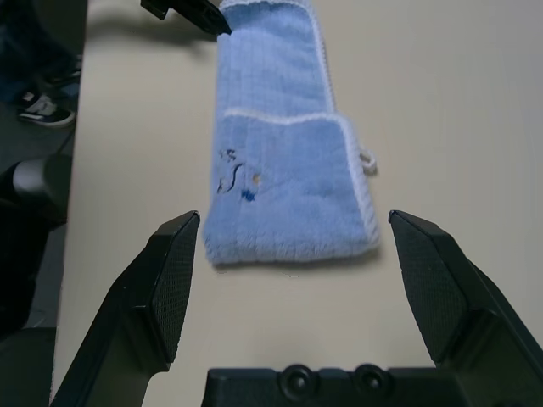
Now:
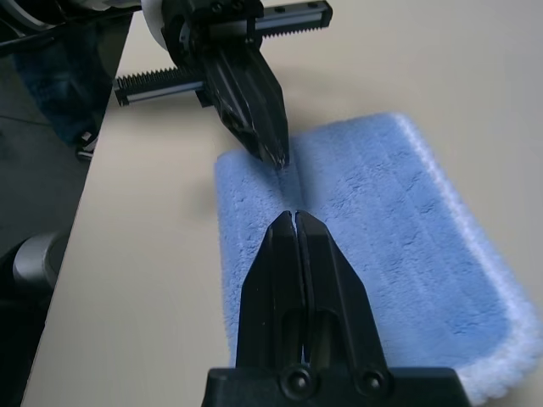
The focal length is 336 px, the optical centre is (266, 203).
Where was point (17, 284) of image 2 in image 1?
[19, 195]
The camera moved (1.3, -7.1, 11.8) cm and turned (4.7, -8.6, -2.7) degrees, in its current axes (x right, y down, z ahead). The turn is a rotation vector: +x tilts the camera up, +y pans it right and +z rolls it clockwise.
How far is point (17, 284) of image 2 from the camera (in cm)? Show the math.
In image 1: (19, 195)
Lens distortion: small
Without the rotation = (19, 195) rotated by (-4.7, 8.6, 2.7) degrees = (89, 213)
Parallax in x = 89 - 17 = 72 px
Pixels from centre = 89 - 266 = -177 px
Depth = (focal length · move right - pixels from centre · move ahead) / parallax = (336 · 1.3 - (-177) · 11.8) / 72 = (436.8 - (-2088.6)) / 72 = 2525.4 / 72 = 35.1 cm
